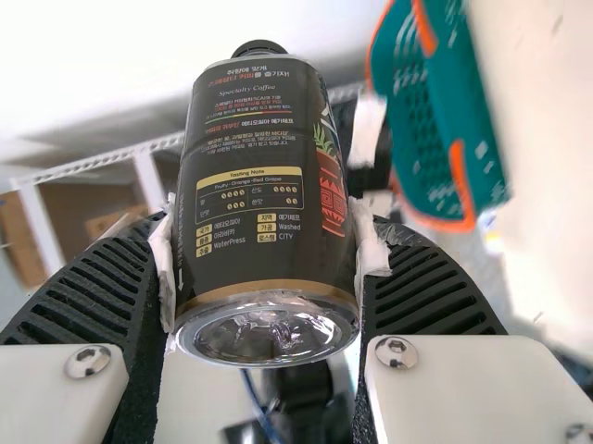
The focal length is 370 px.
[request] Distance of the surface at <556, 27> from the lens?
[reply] Roughly 345 millimeters.
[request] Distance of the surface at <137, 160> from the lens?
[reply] Roughly 1083 millimeters.
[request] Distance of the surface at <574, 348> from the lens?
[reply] Roughly 450 millimeters.
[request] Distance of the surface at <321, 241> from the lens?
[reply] Roughly 96 millimeters.
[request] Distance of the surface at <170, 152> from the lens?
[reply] Roughly 1153 millimeters.
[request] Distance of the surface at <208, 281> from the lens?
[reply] Roughly 91 millimeters.
